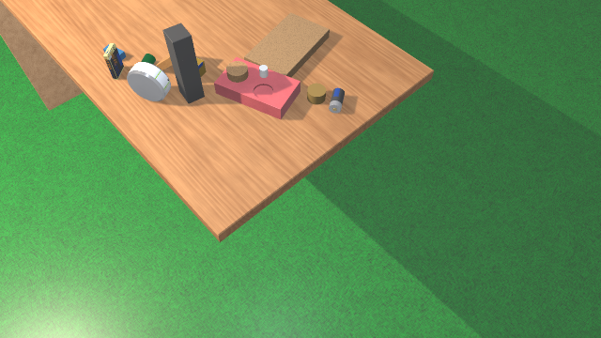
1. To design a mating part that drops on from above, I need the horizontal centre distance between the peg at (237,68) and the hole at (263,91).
7 cm
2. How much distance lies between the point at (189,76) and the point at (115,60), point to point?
20 cm
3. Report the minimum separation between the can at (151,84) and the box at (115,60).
6 cm
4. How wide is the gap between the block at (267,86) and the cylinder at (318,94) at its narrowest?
2 cm
